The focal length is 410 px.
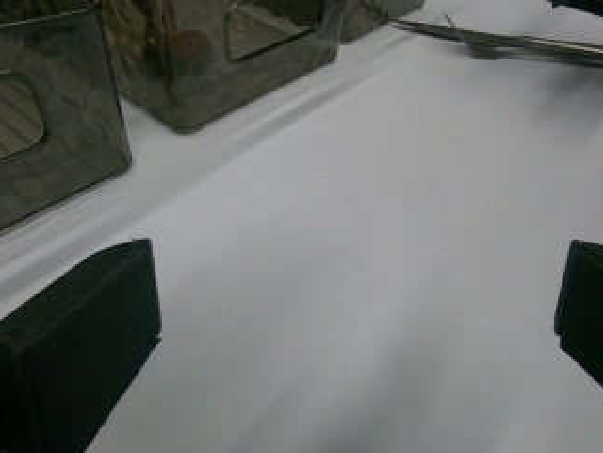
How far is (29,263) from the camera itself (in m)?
0.170

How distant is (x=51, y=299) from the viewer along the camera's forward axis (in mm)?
68

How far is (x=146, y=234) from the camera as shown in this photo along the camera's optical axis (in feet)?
0.607

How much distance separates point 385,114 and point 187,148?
5.12 inches

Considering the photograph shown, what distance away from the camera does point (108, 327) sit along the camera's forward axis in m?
0.073

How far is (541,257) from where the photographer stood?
0.195 m

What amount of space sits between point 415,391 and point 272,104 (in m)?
0.192

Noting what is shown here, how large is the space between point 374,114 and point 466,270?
0.425ft

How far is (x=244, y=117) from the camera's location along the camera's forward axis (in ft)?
0.829

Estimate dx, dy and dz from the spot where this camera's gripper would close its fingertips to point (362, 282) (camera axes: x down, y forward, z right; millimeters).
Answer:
(17, 64, 12)

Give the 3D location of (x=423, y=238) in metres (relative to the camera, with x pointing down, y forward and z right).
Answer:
(0.006, 0.197, 0.060)

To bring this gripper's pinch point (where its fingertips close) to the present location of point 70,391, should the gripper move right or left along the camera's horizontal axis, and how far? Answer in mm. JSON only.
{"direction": "left", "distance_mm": 50}

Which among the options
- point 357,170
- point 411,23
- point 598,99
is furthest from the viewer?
point 411,23

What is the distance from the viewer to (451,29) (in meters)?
0.364

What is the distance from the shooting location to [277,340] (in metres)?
0.155

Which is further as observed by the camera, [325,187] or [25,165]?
[325,187]

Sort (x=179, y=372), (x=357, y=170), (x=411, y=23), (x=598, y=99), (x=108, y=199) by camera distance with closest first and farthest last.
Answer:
(x=179, y=372) → (x=108, y=199) → (x=357, y=170) → (x=598, y=99) → (x=411, y=23)

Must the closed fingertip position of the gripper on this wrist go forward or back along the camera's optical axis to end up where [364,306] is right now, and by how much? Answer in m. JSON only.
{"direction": "forward", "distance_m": 0.056}

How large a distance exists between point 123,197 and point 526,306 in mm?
192

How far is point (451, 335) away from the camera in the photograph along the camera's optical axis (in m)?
0.163

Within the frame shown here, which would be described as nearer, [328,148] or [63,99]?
[63,99]

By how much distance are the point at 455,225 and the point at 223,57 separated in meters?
0.151

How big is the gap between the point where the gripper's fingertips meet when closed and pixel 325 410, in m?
0.061

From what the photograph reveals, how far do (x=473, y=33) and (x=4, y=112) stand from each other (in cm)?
36.5

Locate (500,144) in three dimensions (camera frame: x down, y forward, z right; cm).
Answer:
(-5.3, 25.9, 12.9)

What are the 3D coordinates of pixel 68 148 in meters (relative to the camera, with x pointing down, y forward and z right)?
(-0.033, 0.178, -0.099)

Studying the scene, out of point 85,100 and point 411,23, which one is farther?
point 411,23
